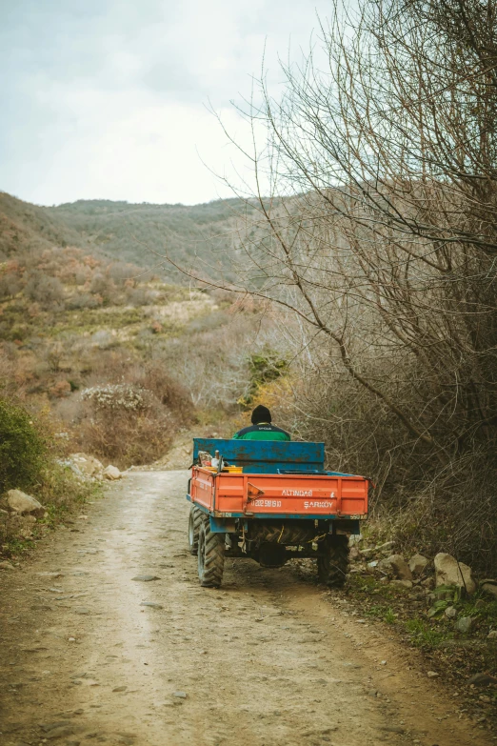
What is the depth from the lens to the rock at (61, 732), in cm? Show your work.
Edge pixels: (45, 735), (74, 729)
True span parallel to the image plane ≈ 17.3 cm
Apparent span = sqrt((74 - 45)^2 + (735 - 729)^2) = 30 px
Focal length ≈ 650 px
Distance from the camera = focal length * true span / apparent span = 650 * 17.3 / 30 = 374.8 cm
